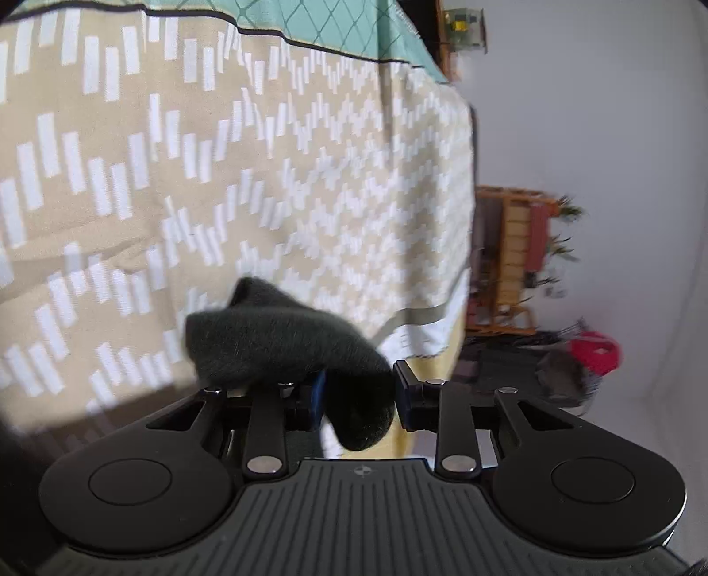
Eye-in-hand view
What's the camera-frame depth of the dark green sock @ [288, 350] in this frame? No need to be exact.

Looks like 0.10 metres.

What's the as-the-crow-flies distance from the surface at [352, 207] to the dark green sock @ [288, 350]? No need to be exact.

About 0.17 metres apart.

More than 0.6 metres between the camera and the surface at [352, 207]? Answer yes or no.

no

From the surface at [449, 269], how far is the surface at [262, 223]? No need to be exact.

Roughly 0.29 metres in a straight line.

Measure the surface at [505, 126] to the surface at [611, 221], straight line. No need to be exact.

They're about 0.78 metres apart.

